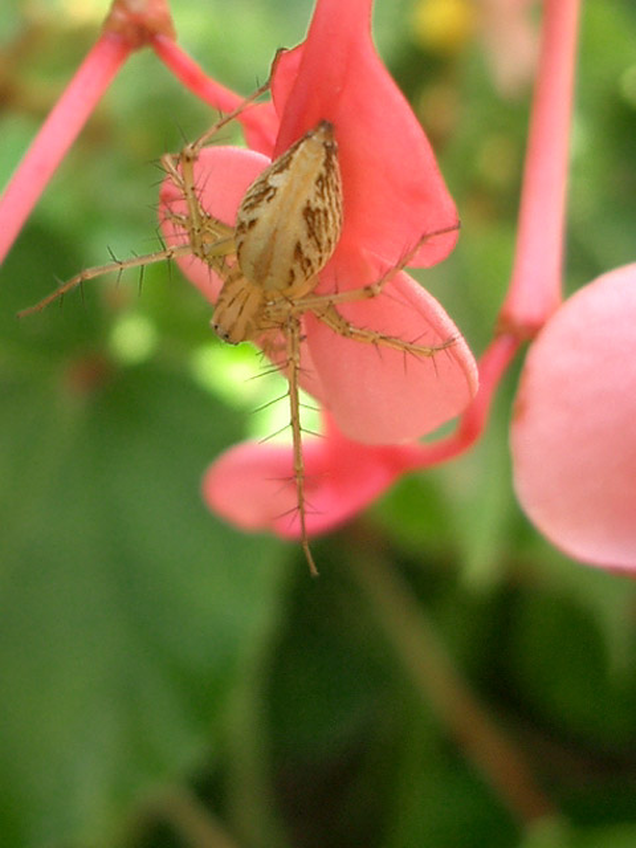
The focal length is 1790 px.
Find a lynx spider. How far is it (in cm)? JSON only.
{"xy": [270, 263], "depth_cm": 6.7}
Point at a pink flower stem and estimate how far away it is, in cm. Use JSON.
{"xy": [473, 411], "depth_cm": 7.1}
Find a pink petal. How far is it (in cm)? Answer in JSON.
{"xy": [274, 494], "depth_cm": 7.9}
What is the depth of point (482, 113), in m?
0.12
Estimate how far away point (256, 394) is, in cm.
11.4
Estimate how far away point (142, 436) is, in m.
0.11
